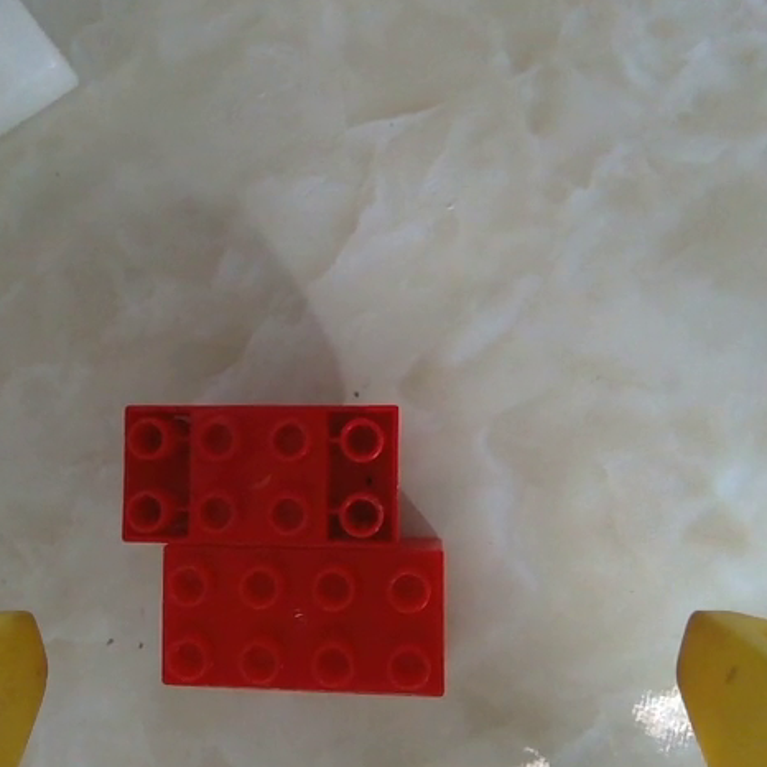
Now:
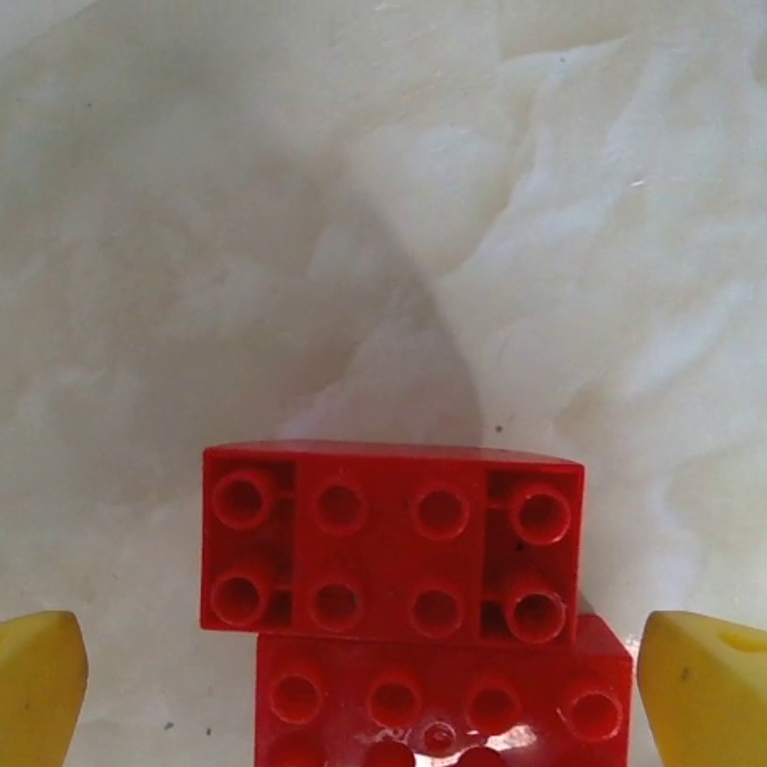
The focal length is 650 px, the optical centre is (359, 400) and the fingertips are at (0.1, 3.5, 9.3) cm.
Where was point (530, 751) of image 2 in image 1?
[364, 623]
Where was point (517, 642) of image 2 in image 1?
[350, 539]
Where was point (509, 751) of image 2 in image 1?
[347, 622]
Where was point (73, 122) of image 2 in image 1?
[46, 186]
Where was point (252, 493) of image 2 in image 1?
[156, 433]
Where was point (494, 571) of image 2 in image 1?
[340, 494]
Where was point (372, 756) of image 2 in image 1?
[245, 630]
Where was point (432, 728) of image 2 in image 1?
[288, 607]
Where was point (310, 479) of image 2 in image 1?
[197, 421]
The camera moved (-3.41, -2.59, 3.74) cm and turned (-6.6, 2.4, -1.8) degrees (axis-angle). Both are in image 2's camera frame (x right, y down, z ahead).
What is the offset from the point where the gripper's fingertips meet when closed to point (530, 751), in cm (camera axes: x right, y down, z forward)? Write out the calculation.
Match in image 1: (364, 623)
Lens distortion: small
With the camera's turn undone = (364, 623) rotated by (6.6, -2.4, 1.8) degrees = (331, 542)
Parallax in y = 542 − 751 = -209 px
Pixels from centre = 542 − 400 = 142 px
Depth = (focal length × move down − pixels from centre × move ahead) / parallax = (650 × (-2.59) − 142 × 3.74) / (-209) = (-1683.5 − 531.08) / (-209) = -2214.58 / (-209) = 10.6 cm
Right of the camera = (x − centre x) × depth / focal length = (530 − 359) × 10.6 / 650 = 2.8 cm
Down from the camera = (y − centre y) × depth / focal length = (751 − 400) × 10.6 / 650 = 5.7 cm
From the fingertips = (right, down, depth) − fingertips = (2.8, 5.7, 10.6) − (0.1, 3.5, 9.3) = (2.7, 2.2, 1.3) cm
Between the fingers? no
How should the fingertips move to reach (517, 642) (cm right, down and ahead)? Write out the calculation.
Match in image 1: (350, 539)
Lens distortion: small
With the camera's turn undone = (350, 539) rotated by (6.6, -2.4, 1.8) degrees = (320, 462)
Parallax in x = 320 − 517 = -197 px
Pixels from centre = 320 − 359 = -39 px
Depth = (focal length × move right − pixels from centre × move ahead) / parallax = (650 × (-3.41) − (-39) × 3.74) / (-197) = (-2216.5 − (-145.86)) / (-197) = -2070.64 / (-197) = 10.5 cm
Right of the camera = (x − centre x) × depth / focal length = (517 − 359) × 10.5 / 650 = 2.6 cm
Down from the camera = (y − centre y) × depth / focal length = (642 − 400) × 10.5 / 650 = 3.9 cm
From the fingertips = (right, down, depth) − fingertips = (2.6, 3.9, 10.5) − (0.1, 3.5, 9.3) = (2.5, 0.4, 1.2) cm
Between the fingers? maybe
